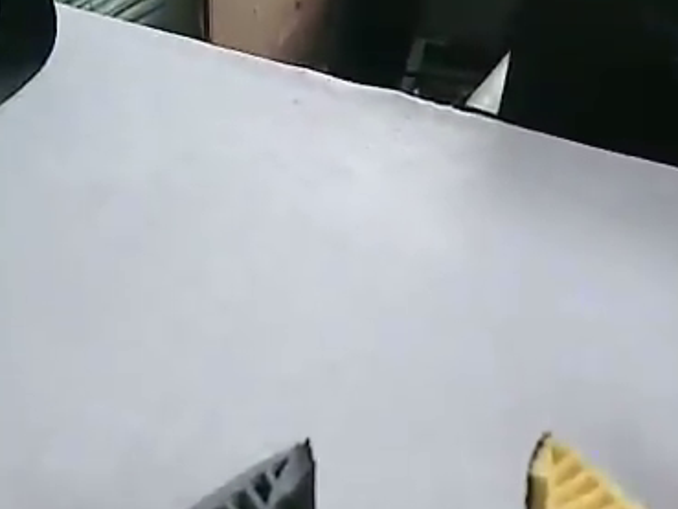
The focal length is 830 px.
Where along the depth axis is the point at (x=618, y=350), counting from the camera?
a: 33.2 centimeters
b: 19.4 centimeters
c: 11.4 centimeters
d: 56.8 centimeters
-> a
closer one? the point at (x=471, y=403) / the point at (x=324, y=83)
a: the point at (x=324, y=83)
b: the point at (x=471, y=403)
-> b
Quick check: how far is the point at (x=188, y=107) from the point at (x=456, y=236)?
a: 8.4 centimeters
b: 16.5 centimeters
-> b
Depth ordering question: the point at (x=188, y=107) in front of the point at (x=456, y=236) relative to the camera?
a: No
b: Yes
-> a
